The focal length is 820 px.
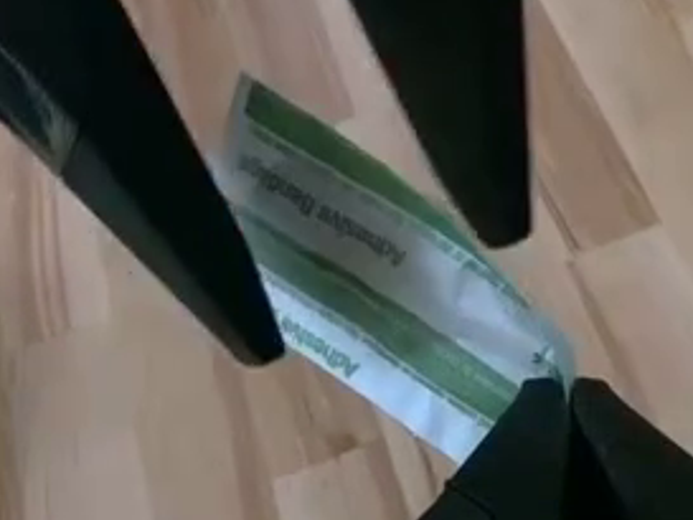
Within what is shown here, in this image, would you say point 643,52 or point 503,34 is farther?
point 643,52

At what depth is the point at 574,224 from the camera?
0.325m

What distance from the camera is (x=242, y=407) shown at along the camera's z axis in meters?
0.321

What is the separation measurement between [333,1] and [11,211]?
0.173 m

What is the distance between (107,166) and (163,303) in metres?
0.255

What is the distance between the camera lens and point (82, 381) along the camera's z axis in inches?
13.41

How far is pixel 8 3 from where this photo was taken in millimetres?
95

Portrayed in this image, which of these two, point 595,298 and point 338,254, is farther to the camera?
point 595,298

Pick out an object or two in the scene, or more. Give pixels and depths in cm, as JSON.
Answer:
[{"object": "green-and-white strip packet", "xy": [369, 300], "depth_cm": 11.9}]

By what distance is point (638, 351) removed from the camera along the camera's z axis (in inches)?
11.60

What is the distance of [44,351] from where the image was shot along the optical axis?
0.351m

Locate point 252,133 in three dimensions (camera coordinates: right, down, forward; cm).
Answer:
(-1.3, -1.8, 12.1)

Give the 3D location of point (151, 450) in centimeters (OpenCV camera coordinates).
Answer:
(-7.0, 7.1, 32.1)

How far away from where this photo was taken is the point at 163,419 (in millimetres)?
325

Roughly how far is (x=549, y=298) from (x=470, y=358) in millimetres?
209

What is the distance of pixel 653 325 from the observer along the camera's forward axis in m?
0.298

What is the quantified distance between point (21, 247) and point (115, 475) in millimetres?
114

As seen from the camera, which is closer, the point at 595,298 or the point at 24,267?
the point at 595,298
